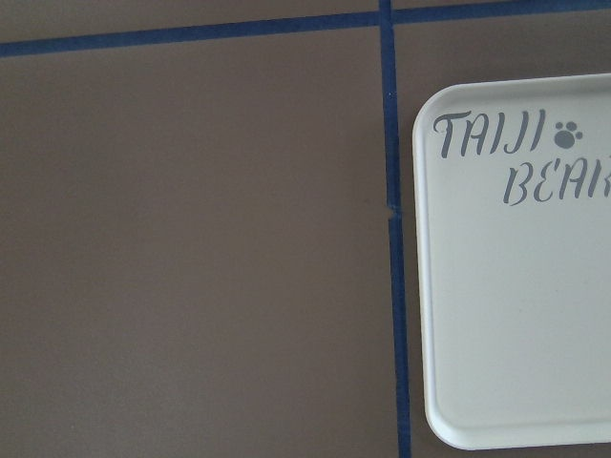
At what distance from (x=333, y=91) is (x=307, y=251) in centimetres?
11.7

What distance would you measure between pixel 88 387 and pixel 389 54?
13.40 inches

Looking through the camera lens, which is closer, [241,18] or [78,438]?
[241,18]

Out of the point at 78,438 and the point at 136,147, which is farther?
the point at 78,438

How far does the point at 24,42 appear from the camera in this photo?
0.321m

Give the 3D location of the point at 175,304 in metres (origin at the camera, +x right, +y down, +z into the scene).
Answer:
(-0.100, 0.056, 0.339)

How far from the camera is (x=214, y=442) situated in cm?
35.0

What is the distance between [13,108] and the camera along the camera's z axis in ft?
1.072

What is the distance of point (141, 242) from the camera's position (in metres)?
0.335

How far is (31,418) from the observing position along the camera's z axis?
1.163 feet

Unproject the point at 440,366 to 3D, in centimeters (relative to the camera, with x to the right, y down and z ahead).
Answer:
(10.0, 10.1, 33.1)

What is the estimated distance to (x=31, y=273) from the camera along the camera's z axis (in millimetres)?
341

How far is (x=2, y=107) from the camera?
32.7 cm

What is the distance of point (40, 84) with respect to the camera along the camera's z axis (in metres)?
0.324

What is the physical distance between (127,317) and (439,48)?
0.996ft

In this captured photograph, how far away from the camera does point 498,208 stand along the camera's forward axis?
1.048ft

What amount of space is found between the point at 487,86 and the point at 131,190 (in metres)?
0.265

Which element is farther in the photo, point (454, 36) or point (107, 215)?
point (107, 215)

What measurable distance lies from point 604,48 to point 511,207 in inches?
4.95

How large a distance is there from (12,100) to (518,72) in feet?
1.200

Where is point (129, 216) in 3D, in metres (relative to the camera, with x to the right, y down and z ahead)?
(-0.132, -0.012, 0.333)
